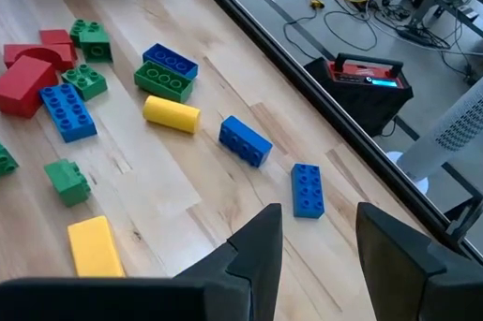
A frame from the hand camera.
The way the yellow block at (98, 261) must go, vertically in the frame, to land at the blue block at (64, 103) is up.
To line up with the yellow cylinder at (166, 112), the gripper should sidestep left.
In image coordinates, the gripper lies on the following side of the yellow block at (98, 261): right.
